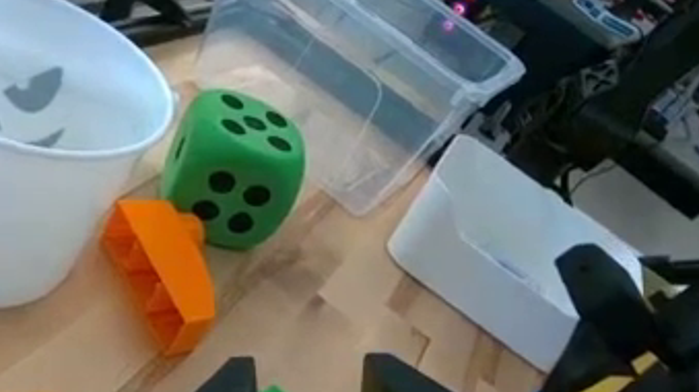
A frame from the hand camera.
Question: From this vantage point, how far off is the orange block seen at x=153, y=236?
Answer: 15.4 inches

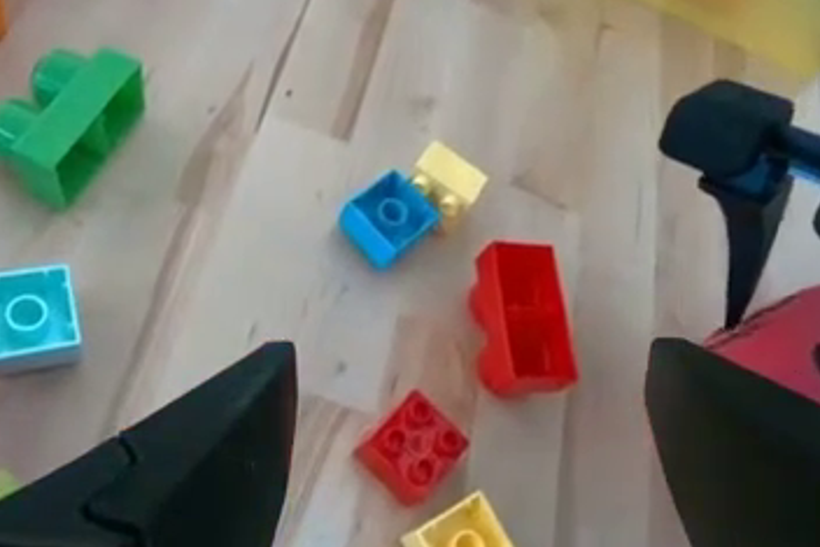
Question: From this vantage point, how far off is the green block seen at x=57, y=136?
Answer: 11.4 inches

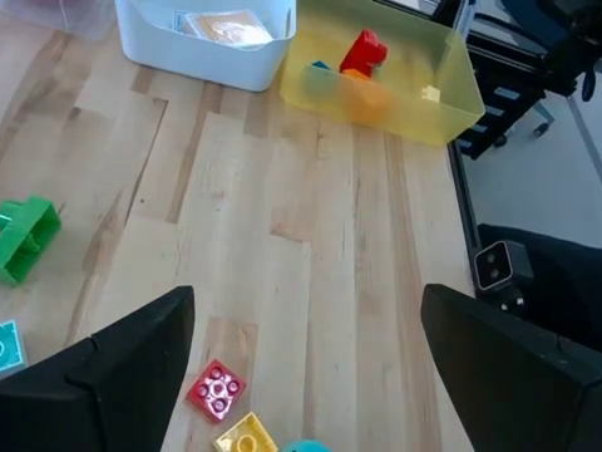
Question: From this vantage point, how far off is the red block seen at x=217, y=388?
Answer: 11.7 inches

